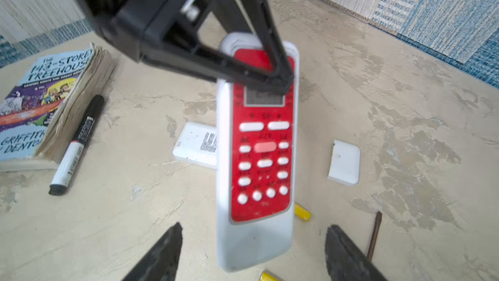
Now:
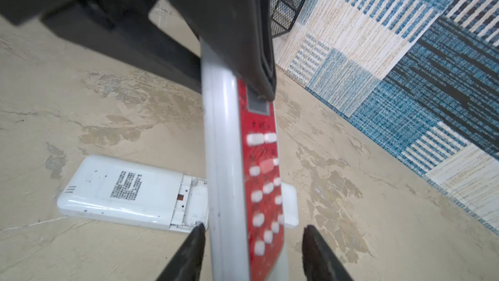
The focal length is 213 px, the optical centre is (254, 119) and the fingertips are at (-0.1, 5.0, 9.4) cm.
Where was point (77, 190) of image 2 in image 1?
[182, 145]
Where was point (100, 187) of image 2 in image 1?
[194, 143]
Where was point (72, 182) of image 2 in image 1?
[179, 139]
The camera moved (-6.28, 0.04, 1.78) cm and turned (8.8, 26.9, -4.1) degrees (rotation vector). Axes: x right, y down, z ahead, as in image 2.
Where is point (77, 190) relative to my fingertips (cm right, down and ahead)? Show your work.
Match in image 1: (182, 145)
Lens distortion: small
With the camera's turn undone = (182, 145) rotated by (-8.8, -26.9, 4.1) degrees = (26, 184)
Disparity in x = 26 - 77 = -51 px
Pixels from centre = 26 - 254 = -228 px
Depth = (focal length * move right - pixels from centre * move ahead) / disparity = (213 * (-6.28) - (-228) * 1.78) / (-51) = (-1337.64 - (-405.84)) / (-51) = -931.8 / (-51) = 18.3 cm
Right of the camera ~ -15.3 cm
Down from the camera ~ 5.7 cm
Offset = (right, down, depth) - fingertips = (-15.3, 5.7, 18.3) - (-0.1, 5.0, 9.4) = (-15.2, 0.7, 8.9) cm
Is that point where the fingertips would close? no
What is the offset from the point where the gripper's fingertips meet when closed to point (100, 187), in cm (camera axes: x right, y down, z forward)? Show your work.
Match in image 1: (194, 143)
Lens distortion: small
With the camera's turn undone = (194, 143) rotated by (-8.8, -26.9, 4.1) degrees = (49, 180)
Disparity in x = 49 - 100 = -51 px
Pixels from centre = 49 - 254 = -205 px
Depth = (focal length * move right - pixels from centre * move ahead) / disparity = (213 * (-6.28) - (-205) * 1.78) / (-51) = (-1337.64 - (-364.9)) / (-51) = -972.74 / (-51) = 19.1 cm
Right of the camera ~ -13.9 cm
Down from the camera ~ 5.7 cm
Offset = (right, down, depth) - fingertips = (-13.9, 5.7, 19.1) - (-0.1, 5.0, 9.4) = (-13.8, 0.7, 9.7) cm
Is that point where the fingertips would close? no
